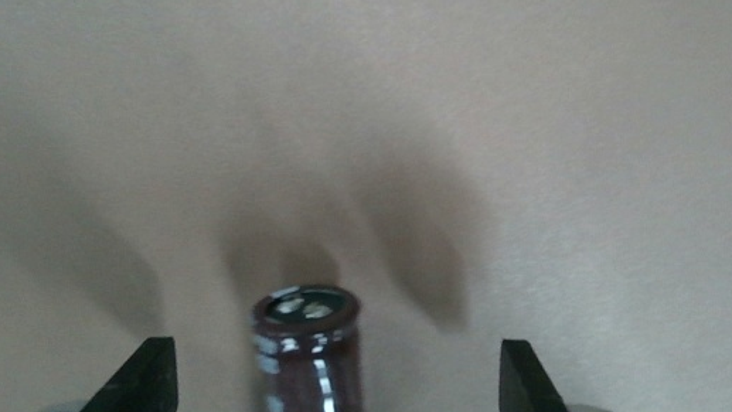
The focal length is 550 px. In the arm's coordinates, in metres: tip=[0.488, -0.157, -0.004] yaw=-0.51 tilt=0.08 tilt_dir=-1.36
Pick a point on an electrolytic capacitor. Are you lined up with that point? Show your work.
Electrolytic capacitor: at (313, 384)
Where the gripper would land: (338, 369)
Error right in the image ~ -0.005 m
Error up in the image ~ 0.010 m, after correcting for the viewing angle (in raw pixels, the point is below the landing spot)
Image right, in the arm's axes = (cos(yaw), sin(yaw)) = (cos(-0.51), sin(-0.51)) = (0.873, -0.488)
Image up, in the arm's axes = (-sin(yaw), cos(yaw)) = (0.488, 0.873)
Move = error right * image right + error up * image up = -0.005 * (0.873, -0.488) + 0.010 * (0.488, 0.873) = (0.001, 0.011) m
Goal = tip + move = (0.488, -0.157) + (0.001, 0.011) = (0.489, -0.146) m
Length of the move = sqrt(0.001**2 + 0.011**2) = 0.011 m
Lined up (within 0.02 m)? 0.011 < 0.02, so yes
